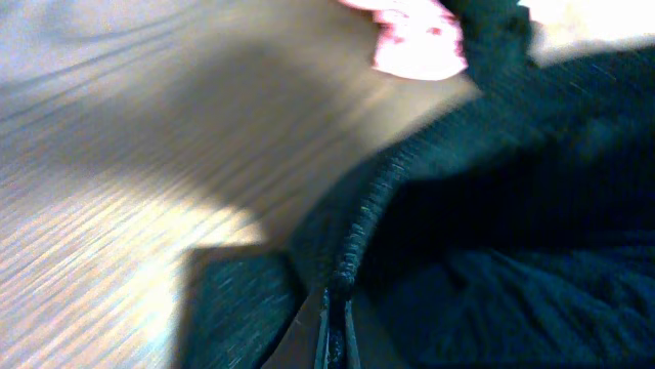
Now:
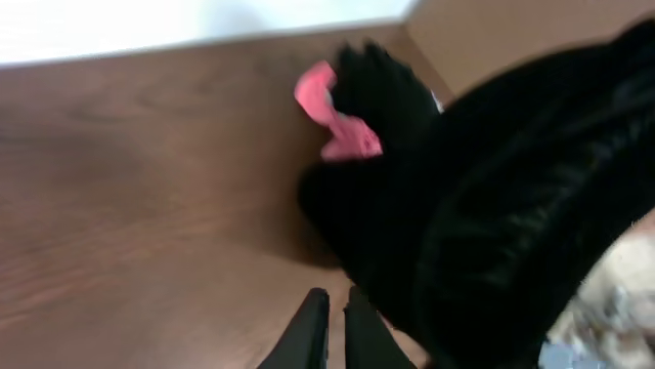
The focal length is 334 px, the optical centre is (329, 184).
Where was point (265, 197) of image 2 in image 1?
[323, 157]
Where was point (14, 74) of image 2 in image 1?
out of view
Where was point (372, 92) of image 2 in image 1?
out of view
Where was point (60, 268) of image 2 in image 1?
out of view
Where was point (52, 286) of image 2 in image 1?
out of view
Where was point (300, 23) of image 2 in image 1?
out of view
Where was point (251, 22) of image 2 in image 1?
out of view
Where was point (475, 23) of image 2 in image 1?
out of view
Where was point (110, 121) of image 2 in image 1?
[17, 91]
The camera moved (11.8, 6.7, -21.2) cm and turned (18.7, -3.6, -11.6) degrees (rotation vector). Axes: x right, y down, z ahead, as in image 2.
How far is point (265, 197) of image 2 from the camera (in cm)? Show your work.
Same point in image 1: (323, 157)
Lens distortion: small
Without the rotation = (323, 157) rotated by (-18.7, 3.6, 11.6) degrees = (339, 269)
Shift in x = 339 - 265 = 74 px
Pixels from centre = 339 - 329 = 10 px
Depth = (focal length * move right - pixels from centre * move ahead) / shift = (334 * 11.8 - 10 * (-21.2)) / 74 = (3941.2 - (-212)) / 74 = 4153.2 / 74 = 56.1 cm
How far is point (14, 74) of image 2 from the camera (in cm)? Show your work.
Same point in image 1: out of view, so can't triangulate
Depth ~ 47.4 cm
